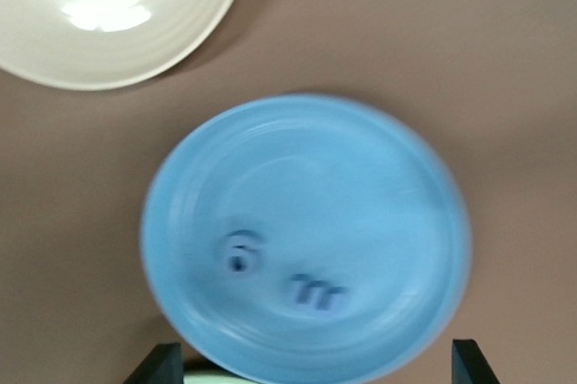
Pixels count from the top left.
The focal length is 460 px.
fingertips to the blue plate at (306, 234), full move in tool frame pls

15 millimetres to the left, then 10 millimetres up, then 140 millimetres forward.

